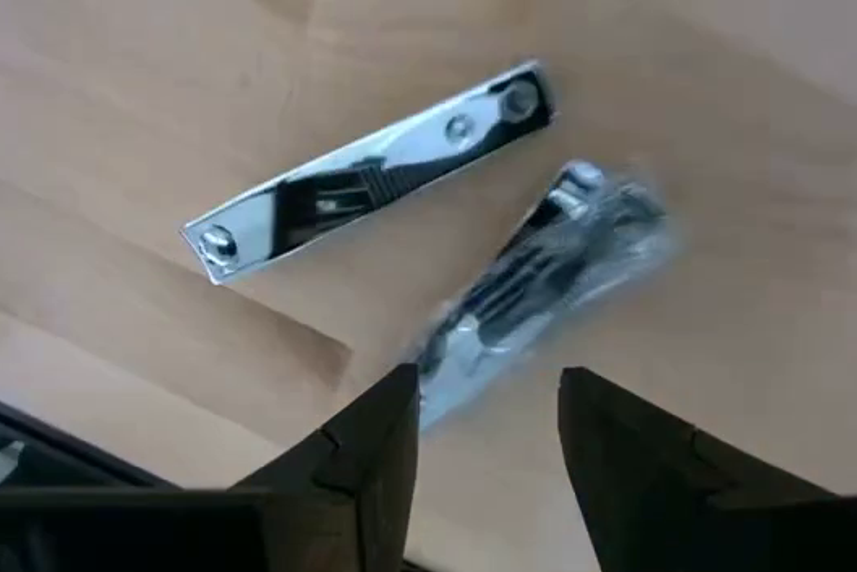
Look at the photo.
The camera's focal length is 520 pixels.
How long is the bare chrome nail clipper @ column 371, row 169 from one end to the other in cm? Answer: It measures roughly 8 cm.
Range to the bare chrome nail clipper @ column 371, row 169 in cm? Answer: Its depth is about 10 cm.
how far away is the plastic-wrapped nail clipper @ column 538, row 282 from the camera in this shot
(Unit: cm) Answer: The depth is 11 cm.
